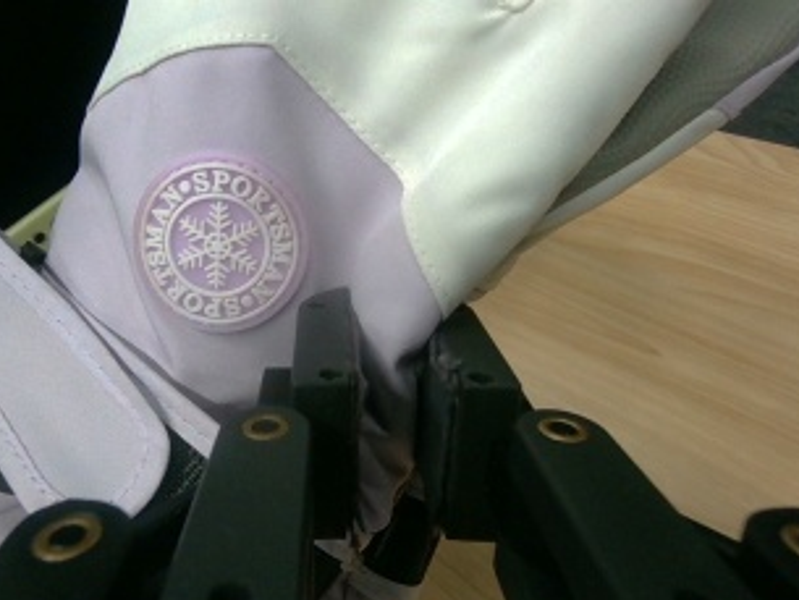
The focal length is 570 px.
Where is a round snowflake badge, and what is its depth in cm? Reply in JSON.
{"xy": [218, 244], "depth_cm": 9.4}
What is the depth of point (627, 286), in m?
0.328
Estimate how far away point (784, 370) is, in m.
0.278
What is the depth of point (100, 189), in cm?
10.0
